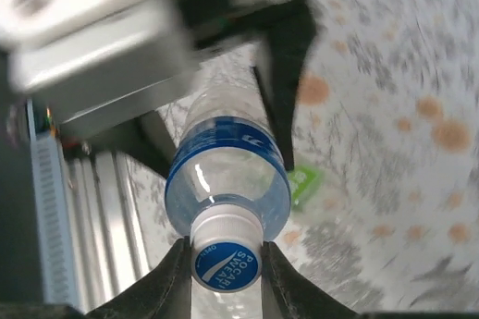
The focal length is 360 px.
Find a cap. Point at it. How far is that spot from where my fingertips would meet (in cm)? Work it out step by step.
Where the fingertips would meet: pixel (229, 247), depth ≈ 14.9 cm
Cap: pixel (227, 230), depth ≈ 13.9 cm
Ahead = object depth − fingertip depth = 13.9 − 14.9 = -1.0 cm
Right of the fingertips ≈ -0.1 cm
Down from the fingertips ≈ -0.8 cm
Distance = √(ahead² + right² + down²) = √((-1.0)² + (-0.1)² + (-0.8)²) = 1.3 cm
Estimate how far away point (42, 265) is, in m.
0.44
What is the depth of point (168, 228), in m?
0.43
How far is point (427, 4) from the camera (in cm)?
48.3
